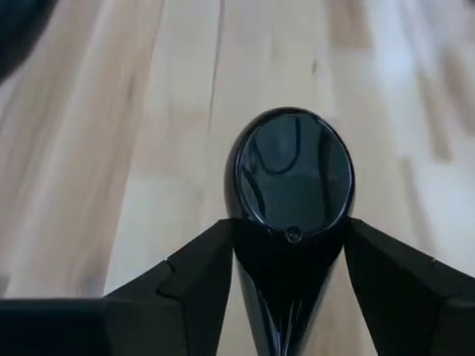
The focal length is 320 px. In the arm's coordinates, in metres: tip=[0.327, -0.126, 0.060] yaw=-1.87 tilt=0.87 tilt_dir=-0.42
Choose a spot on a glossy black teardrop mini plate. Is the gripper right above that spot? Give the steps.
Glossy black teardrop mini plate: at (291, 177)
Spot straight below the gripper: (290, 236)
Offset right in the image ≈ -0.002 m
Offset up in the image ≈ 0.015 m
Image right, in the arm's axes = (cos(yaw), sin(yaw)) = (cos(-1.87), sin(-1.87)) = (-0.295, -0.956)
Image up, in the arm's axes = (-sin(yaw), cos(yaw)) = (0.956, -0.295)
Move = offset right × image right + offset up × image up = -0.002 × (-0.295, -0.956) + 0.015 × (0.956, -0.295) = (0.015, -0.003) m
Goal = tip + move = (0.327, -0.126) + (0.015, -0.003) = (0.342, -0.129) m
Distance to move = √(0.015² + (-0.003)²) = 0.015 m
Lined up (within 0.02 m)? 0.015 < 0.02, so yes
